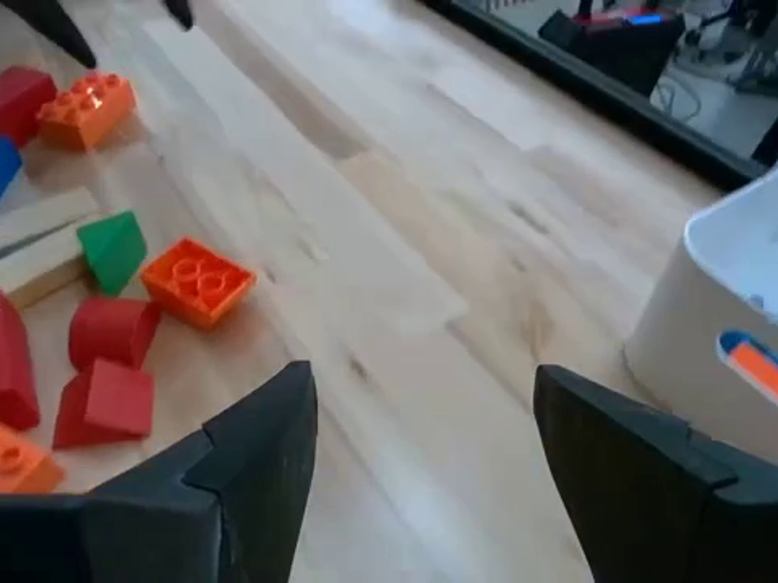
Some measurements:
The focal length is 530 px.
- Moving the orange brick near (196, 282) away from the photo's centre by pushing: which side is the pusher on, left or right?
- Right
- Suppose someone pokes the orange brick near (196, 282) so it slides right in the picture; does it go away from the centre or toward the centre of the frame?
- Toward the centre
